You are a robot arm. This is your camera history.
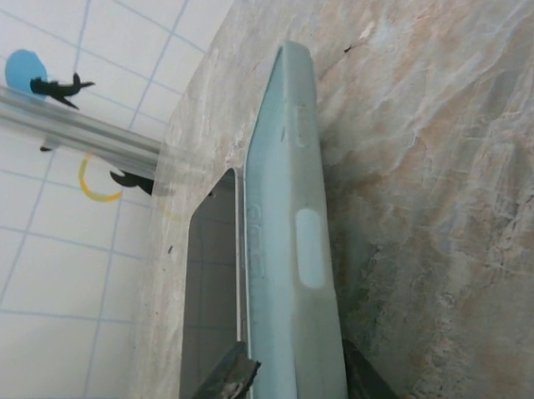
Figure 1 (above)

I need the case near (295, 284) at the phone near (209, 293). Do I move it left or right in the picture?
left
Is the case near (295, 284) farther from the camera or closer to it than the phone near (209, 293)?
closer
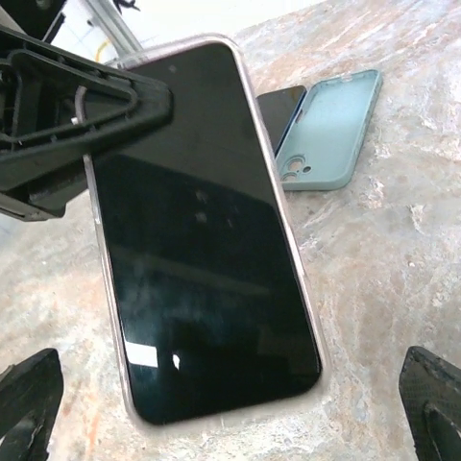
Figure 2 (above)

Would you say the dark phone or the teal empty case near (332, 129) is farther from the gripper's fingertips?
dark phone
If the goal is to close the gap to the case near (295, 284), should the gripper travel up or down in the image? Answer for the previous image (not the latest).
up
